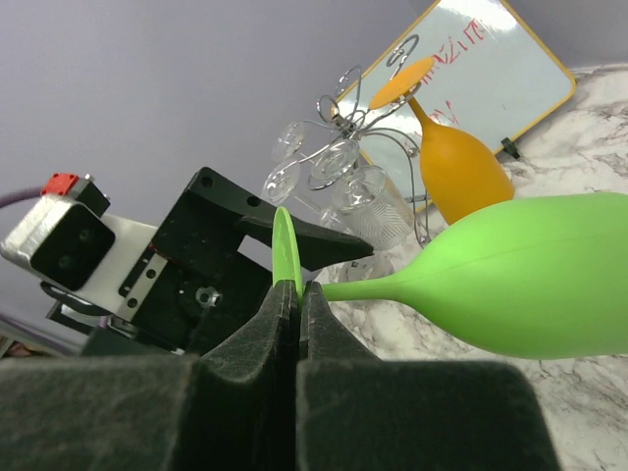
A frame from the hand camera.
Operator: Guess how far the surface at (479,143) is from the lens.
Robot: 39.6 centimeters, roughly.
Operator: Farther one, the surface at (485,114) or the surface at (34,236)?
Robot: The surface at (485,114), it's more distant.
Operator: If I'm looking through this camera, how far away is the surface at (449,263)?
Robot: Depth: 16.5 centimeters.
Operator: I'd like the distance from the camera to the surface at (109,109).
Robot: Roughly 71.8 centimeters from the viewpoint.
Operator: Is distance camera to the surface at (213,199) smaller than 47 centimeters? (Y/N)
Robot: Y
Operator: Please report the distance between the lens and the surface at (564,436).
Robot: It's about 41.2 centimeters away.
